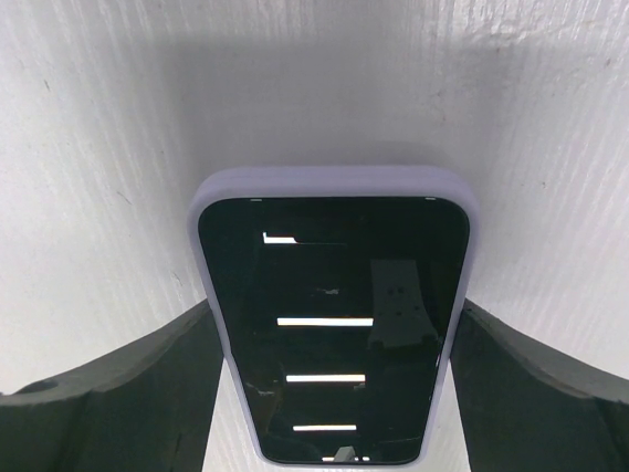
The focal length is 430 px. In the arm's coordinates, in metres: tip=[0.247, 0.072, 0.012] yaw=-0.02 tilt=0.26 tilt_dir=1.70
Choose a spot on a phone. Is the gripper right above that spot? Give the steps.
Phone: pixel (334, 269)
Where the gripper would land: (337, 304)
Error right in the picture ≈ 0.000 m
Error up in the picture ≈ 0.029 m
Picture right, in the arm's axes = (cos(yaw), sin(yaw)) = (cos(-0.02), sin(-0.02)) = (1.000, -0.020)
Picture up, in the arm's axes = (-sin(yaw), cos(yaw)) = (0.020, 1.000)
Move = error right · picture right + error up · picture up = 0.000 · (1.000, -0.020) + 0.029 · (0.020, 1.000) = (0.001, 0.029) m
New position = tip + move = (0.247, 0.072) + (0.001, 0.029) = (0.248, 0.101) m
Distance to move = √(0.001² + 0.029²) = 0.029 m
Lined up (within 0.02 m)? 0.029 ≥ 0.02, so no
